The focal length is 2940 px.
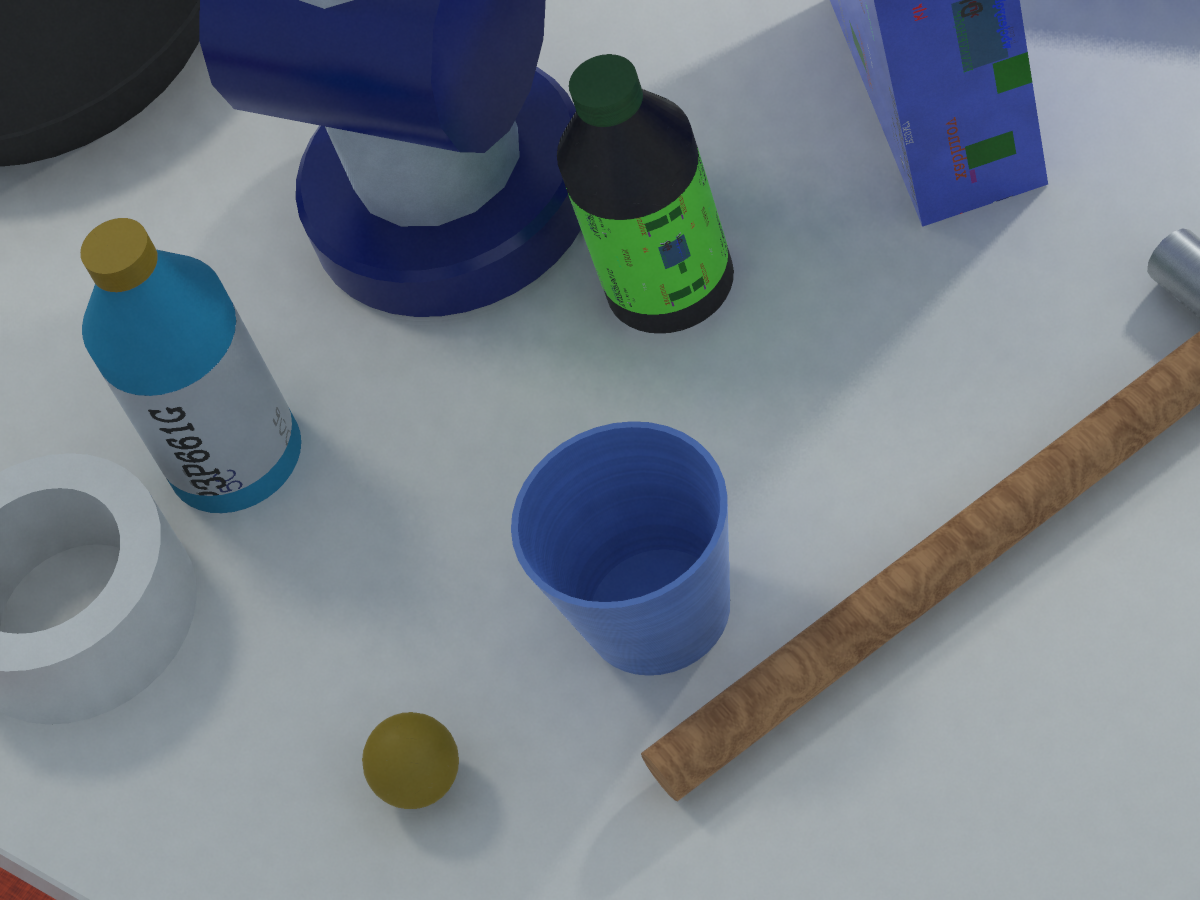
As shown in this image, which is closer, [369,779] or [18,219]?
[369,779]

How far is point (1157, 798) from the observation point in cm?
117.2

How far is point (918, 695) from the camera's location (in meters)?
1.223

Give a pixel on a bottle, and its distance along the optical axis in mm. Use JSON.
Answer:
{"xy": [186, 371], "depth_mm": 1273}

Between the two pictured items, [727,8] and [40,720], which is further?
[727,8]

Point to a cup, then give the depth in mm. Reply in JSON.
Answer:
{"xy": [630, 543], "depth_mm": 1283}

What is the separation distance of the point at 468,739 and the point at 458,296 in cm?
22.9

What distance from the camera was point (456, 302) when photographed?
1381mm

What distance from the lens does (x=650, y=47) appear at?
57.54 inches

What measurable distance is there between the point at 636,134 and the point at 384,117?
112 millimetres

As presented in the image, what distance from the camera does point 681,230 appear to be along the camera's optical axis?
1306 millimetres

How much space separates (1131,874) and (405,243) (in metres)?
0.458

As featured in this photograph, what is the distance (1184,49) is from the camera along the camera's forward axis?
4.543 feet

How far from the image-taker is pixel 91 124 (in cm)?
148.7

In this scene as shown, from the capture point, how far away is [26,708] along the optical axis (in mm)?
1303

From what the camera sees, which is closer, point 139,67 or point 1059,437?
point 1059,437

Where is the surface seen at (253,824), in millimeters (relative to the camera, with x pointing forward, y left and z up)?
(1259, 149, -161)

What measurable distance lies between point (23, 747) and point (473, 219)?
12.56 inches

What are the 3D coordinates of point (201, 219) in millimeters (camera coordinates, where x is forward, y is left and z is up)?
(1464, 199, 115)
